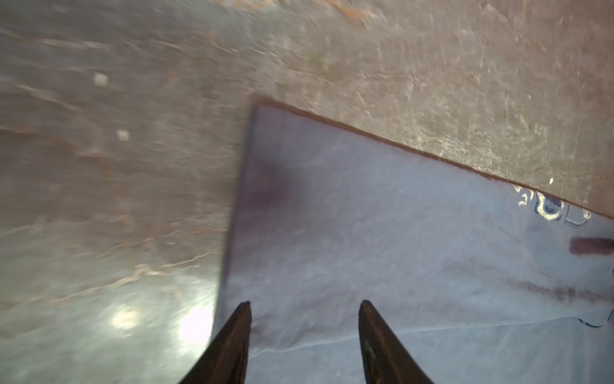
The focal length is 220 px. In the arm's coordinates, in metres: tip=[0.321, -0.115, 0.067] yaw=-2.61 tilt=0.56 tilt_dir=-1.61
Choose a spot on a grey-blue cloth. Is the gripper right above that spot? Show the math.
Grey-blue cloth: pixel (361, 220)
Where the gripper would land: (275, 268)
Gap right in the image ~ 0.070 m
Gap up in the image ~ 0.028 m
Image right, in the arm's axes = (cos(yaw), sin(yaw)) = (cos(-2.61), sin(-2.61)) = (-0.862, -0.507)
Image up, in the arm's axes = (-sin(yaw), cos(yaw)) = (0.507, -0.862)
Move = gap right * image right + gap up * image up = 0.070 * (-0.862, -0.507) + 0.028 * (0.507, -0.862) = (-0.046, -0.060) m
Goal = tip + move = (0.321, -0.115) + (-0.046, -0.060) = (0.275, -0.175) m
Distance to move = sqrt((-0.046)**2 + (-0.060)**2) = 0.076 m
Lined up (within 0.02 m)? 0.076 >= 0.02, so no
